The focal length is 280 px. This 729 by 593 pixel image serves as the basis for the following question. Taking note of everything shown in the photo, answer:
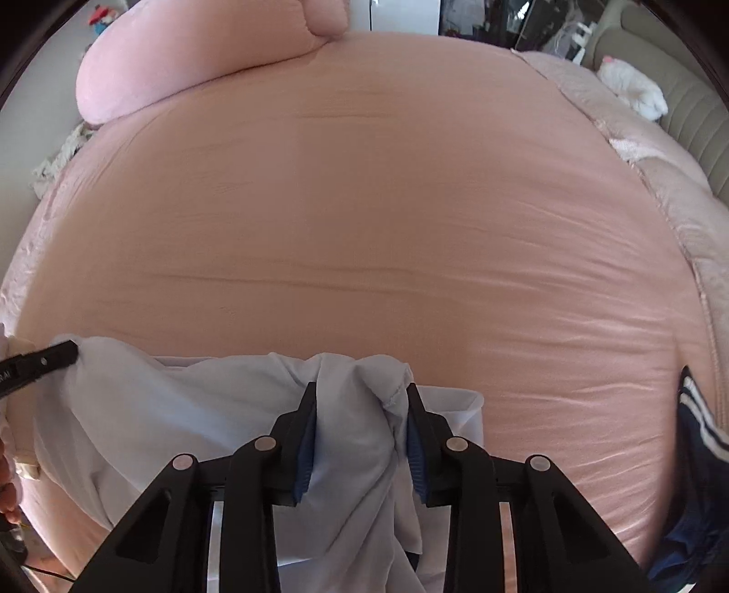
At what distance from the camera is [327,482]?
9.8cm

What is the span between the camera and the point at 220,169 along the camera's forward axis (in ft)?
0.843

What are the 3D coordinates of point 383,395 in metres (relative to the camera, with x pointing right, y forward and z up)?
(0.007, 0.106, -0.029)

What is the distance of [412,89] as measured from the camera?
324 millimetres

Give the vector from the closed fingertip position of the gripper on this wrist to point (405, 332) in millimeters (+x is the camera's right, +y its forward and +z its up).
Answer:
(24, 47, 29)

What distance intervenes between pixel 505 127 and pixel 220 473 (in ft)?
1.436

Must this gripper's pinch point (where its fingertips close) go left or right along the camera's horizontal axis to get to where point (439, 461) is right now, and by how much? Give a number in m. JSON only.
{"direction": "right", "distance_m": 0.019}

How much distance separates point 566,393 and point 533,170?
241 millimetres

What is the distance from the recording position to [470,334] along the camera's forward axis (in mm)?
173

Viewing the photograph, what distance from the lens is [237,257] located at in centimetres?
20.4

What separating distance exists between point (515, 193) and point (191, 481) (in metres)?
0.305

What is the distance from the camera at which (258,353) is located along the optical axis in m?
0.173

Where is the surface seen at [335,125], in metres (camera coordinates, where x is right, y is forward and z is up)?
(-0.036, 0.277, 0.232)

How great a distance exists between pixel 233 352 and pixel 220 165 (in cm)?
23.4

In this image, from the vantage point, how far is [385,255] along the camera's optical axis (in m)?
0.199

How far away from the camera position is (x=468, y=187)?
227mm

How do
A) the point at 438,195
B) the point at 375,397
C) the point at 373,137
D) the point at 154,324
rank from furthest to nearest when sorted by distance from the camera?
the point at 373,137 > the point at 438,195 > the point at 154,324 > the point at 375,397

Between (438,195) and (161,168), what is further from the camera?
(161,168)

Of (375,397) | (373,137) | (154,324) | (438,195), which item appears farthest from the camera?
(373,137)

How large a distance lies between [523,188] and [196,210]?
0.330 m

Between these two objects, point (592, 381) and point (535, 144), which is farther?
point (535, 144)

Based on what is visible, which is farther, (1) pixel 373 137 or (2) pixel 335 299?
(1) pixel 373 137

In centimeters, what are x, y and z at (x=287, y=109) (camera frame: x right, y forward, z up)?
(-11.2, 30.7, 30.0)

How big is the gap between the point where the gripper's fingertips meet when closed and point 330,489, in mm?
47

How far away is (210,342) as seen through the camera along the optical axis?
0.177 metres

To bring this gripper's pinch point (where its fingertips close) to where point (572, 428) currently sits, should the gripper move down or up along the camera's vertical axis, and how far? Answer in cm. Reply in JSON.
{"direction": "down", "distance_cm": 3.7}

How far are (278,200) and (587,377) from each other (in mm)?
292
